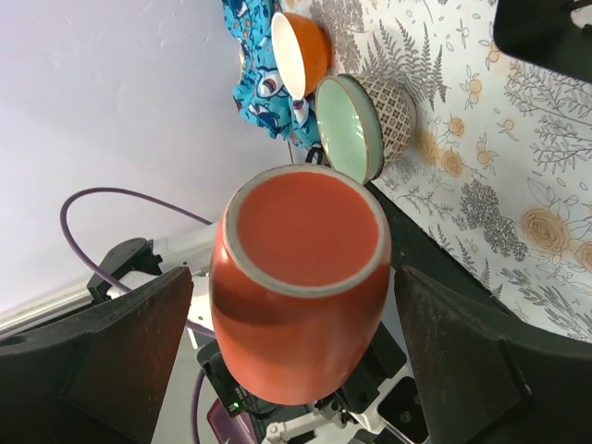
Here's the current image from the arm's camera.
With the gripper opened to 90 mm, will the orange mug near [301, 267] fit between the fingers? Yes.
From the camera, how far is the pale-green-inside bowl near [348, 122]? Roughly 416 mm.
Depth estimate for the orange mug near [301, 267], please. Roughly 116 mm.
